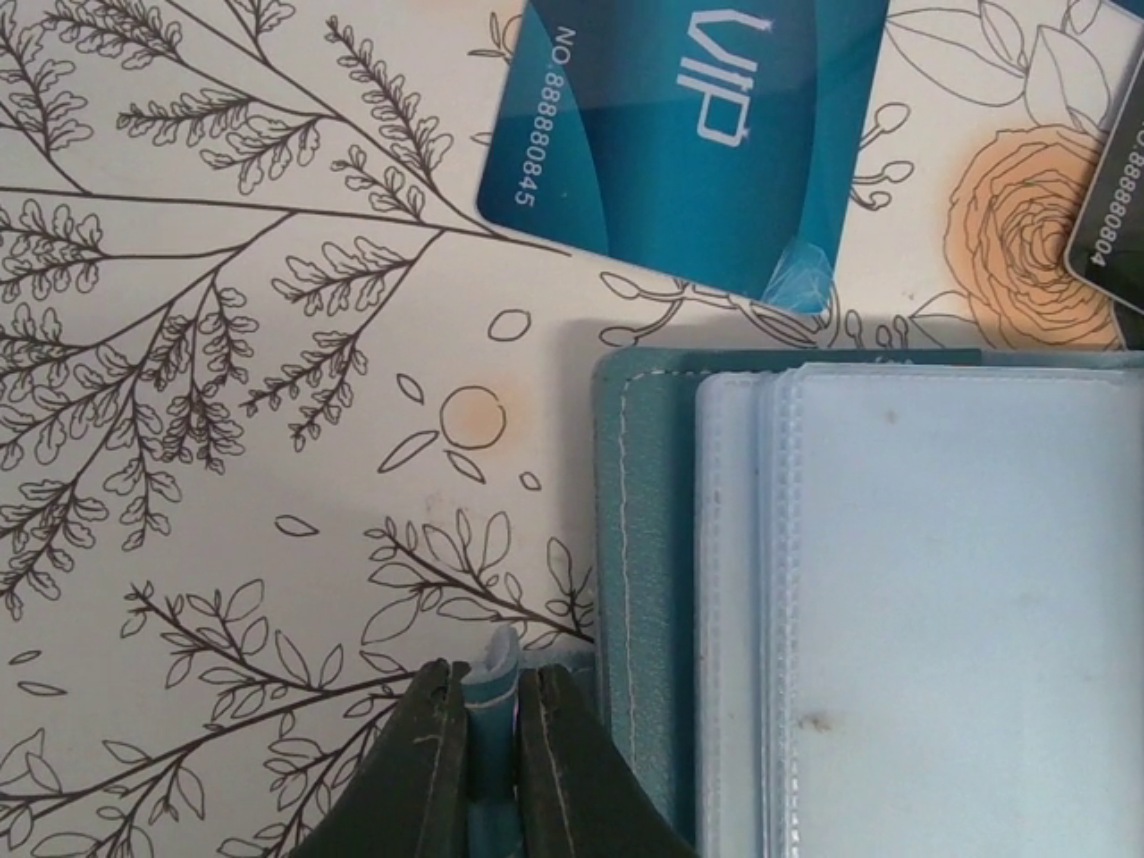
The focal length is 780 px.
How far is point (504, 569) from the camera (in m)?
0.106
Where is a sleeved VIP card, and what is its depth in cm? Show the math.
Pixel: (681, 120)
Endpoints: (507, 86), (855, 158)
Span in pixels = √((855 - 507)² + (158 - 86)²) = 355 px
True span ≈ 5.4 cm
Depth = focal length · true span / span in pixels = 780 · 5.4 / 355 = 11.9 cm
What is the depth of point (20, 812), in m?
0.096
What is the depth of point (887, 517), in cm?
10.0
